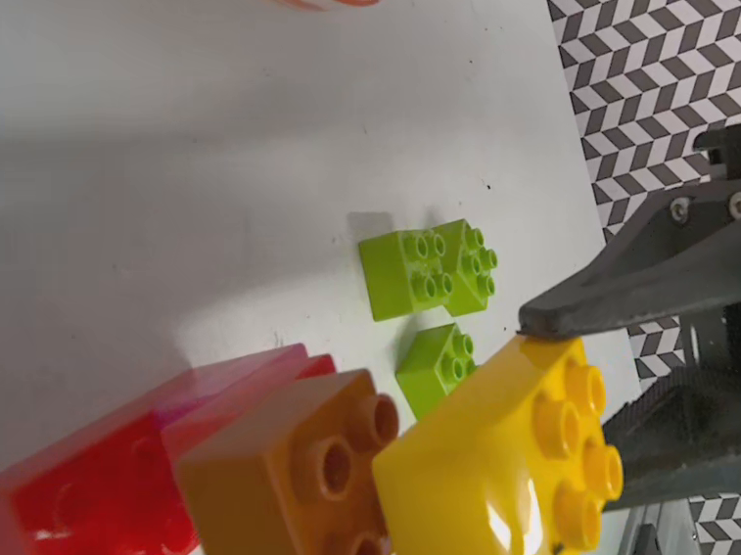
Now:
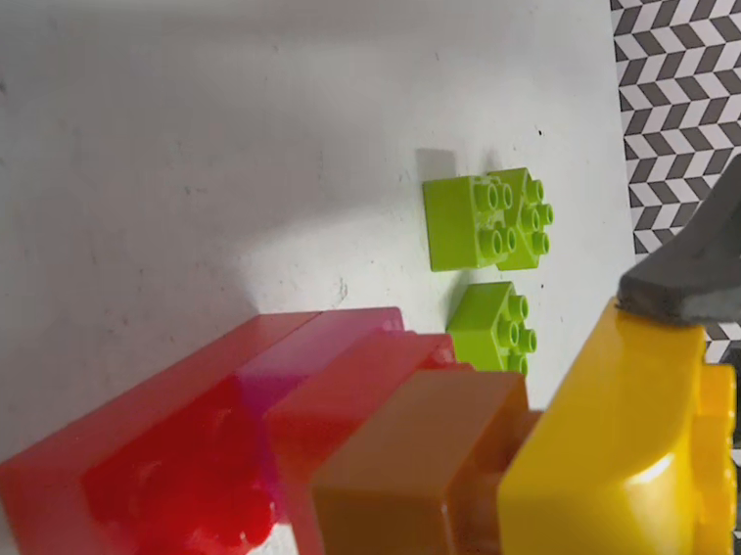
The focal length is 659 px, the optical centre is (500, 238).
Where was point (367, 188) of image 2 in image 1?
[302, 254]
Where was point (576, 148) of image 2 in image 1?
[536, 197]
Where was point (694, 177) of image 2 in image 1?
hidden
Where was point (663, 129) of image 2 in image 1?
[632, 170]
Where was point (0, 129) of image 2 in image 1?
out of view
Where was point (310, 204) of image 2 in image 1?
[240, 269]
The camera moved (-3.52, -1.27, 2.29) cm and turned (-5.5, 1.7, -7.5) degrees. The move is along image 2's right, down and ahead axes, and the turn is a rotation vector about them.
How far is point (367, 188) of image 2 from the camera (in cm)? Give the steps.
In image 1: (302, 254)
Lens distortion: small
Corrected for the turn = (302, 254) rotated by (5.5, -1.7, 7.5) degrees = (283, 163)
Parallax in x = 283 - 367 = -84 px
Pixels from centre = 283 - 500 = -217 px
Depth = (focal length · move right - pixels from centre · move ahead) / parallax = (659 · (-3.52) - (-217) · 2.29) / (-84) = (-2319.68 - (-496.93)) / (-84) = -1822.75 / (-84) = 21.7 cm
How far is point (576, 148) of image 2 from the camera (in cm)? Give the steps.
In image 1: (536, 197)
Lens distortion: small
Corrected for the turn = (536, 197) rotated by (5.5, -1.7, 7.5) degrees = (526, 137)
Parallax in x = 526 - 576 = -50 px
Pixels from centre = 526 - 500 = 26 px
Depth = (focal length · move right - pixels from centre · move ahead) / parallax = (659 · (-3.52) - 26 · 2.29) / (-50) = (-2319.68 - 59.54) / (-50) = -2379.22 / (-50) = 47.6 cm
